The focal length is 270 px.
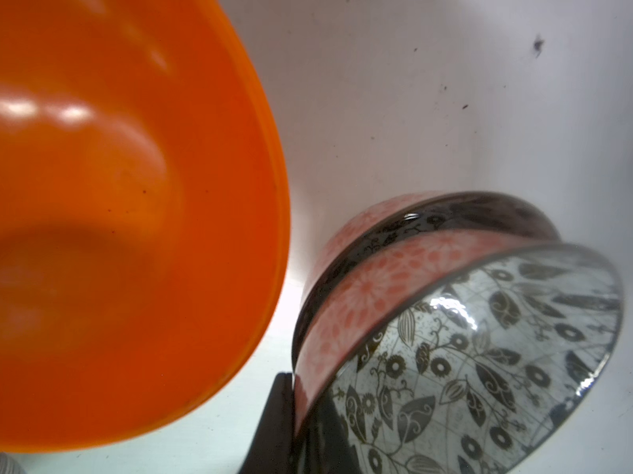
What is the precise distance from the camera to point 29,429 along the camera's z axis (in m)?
0.07

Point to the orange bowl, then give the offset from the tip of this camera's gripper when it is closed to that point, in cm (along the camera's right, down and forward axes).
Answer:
(91, 205), offset (-7.5, -6.0, -0.5)

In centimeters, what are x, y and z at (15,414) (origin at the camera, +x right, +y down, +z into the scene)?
(-8.2, 4.5, 6.8)

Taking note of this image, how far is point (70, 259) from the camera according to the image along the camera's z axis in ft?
0.30

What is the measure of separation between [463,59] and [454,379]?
14.0cm

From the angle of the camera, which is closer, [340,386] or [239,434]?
[340,386]

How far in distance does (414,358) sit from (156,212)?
13.7cm

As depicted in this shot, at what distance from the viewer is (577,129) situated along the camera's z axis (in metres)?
0.15

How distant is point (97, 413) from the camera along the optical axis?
72 mm

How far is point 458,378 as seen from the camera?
0.14 meters

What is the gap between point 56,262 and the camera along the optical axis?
88mm

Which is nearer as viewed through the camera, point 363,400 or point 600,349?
point 600,349

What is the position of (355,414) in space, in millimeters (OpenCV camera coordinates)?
(18, 79, 129)

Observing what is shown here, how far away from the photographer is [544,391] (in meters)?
0.12

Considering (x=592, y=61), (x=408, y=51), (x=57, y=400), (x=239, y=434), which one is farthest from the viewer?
(x=239, y=434)

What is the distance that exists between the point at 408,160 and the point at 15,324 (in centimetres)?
16.2

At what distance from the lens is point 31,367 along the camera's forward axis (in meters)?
0.08

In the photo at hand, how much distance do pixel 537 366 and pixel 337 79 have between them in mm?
141
